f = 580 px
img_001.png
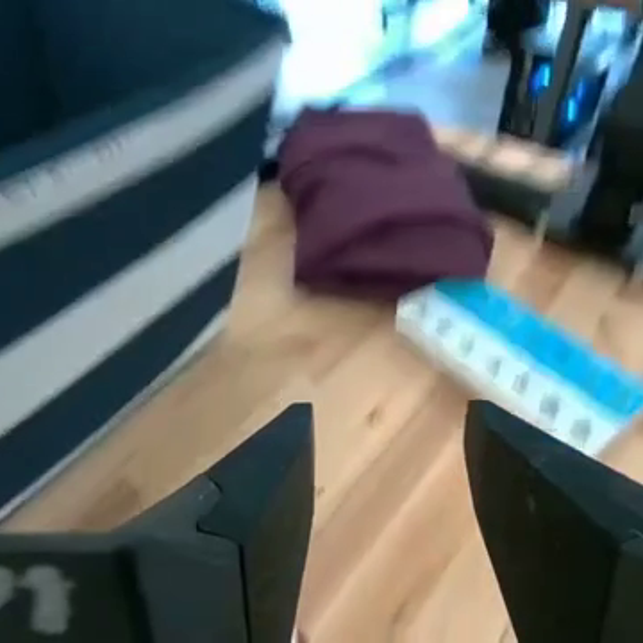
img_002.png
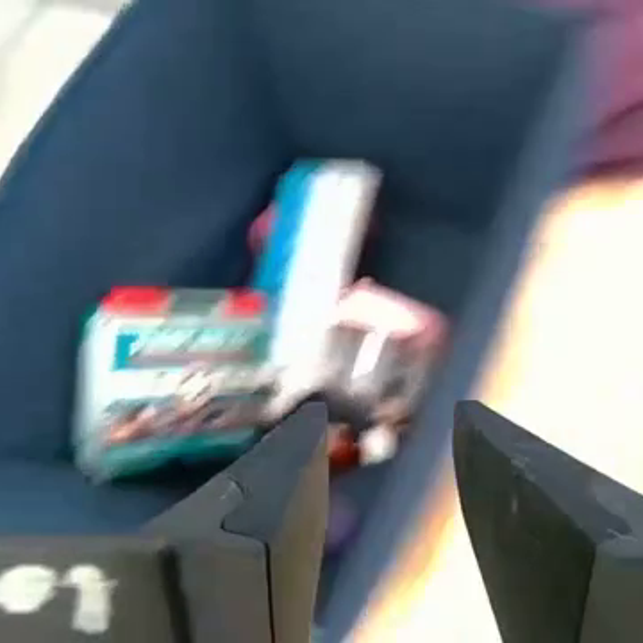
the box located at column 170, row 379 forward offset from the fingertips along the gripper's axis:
277 mm
